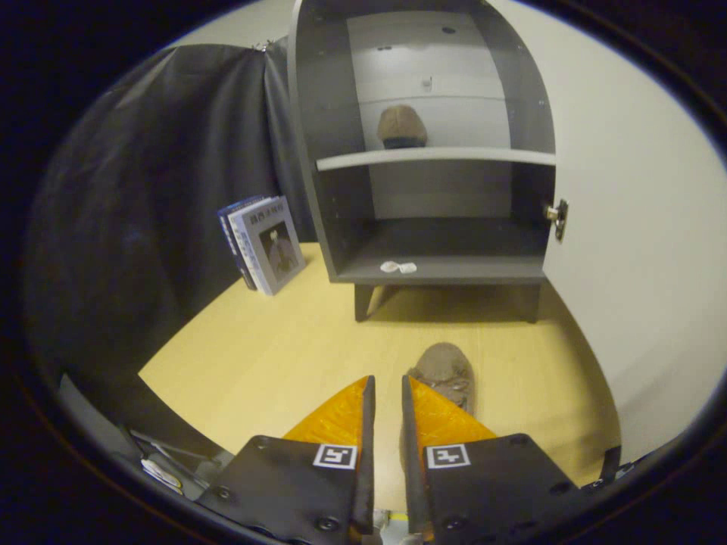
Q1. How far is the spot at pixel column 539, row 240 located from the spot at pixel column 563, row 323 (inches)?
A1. 7.8 inches.

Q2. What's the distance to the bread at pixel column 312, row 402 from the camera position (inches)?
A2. I can't spot any bread.

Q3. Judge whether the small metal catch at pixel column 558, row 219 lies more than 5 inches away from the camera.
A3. Yes.

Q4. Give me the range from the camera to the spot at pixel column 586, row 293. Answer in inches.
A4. 7.1 inches.

